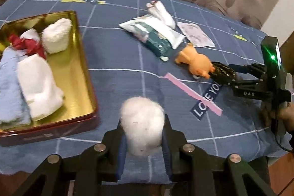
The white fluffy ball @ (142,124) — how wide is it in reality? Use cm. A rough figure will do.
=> 3cm
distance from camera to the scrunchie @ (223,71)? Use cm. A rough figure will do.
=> 32cm
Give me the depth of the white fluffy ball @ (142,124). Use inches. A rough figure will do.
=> 4in
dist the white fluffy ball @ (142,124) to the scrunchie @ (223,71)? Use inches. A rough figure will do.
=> 11in
